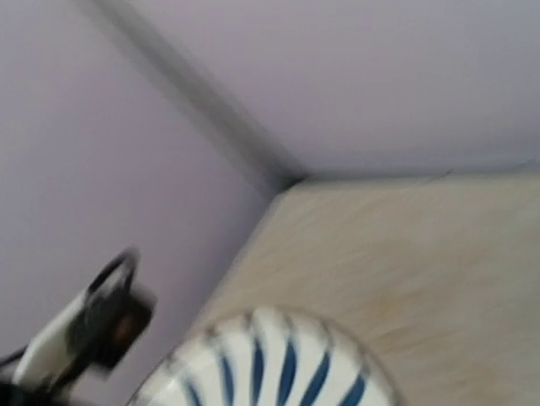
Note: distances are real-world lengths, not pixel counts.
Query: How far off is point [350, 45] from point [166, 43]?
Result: 11.8 inches.
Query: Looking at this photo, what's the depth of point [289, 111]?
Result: 30.3 inches.
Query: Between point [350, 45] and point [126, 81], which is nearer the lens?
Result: Point [350, 45].
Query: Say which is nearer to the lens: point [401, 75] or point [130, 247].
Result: Point [401, 75].
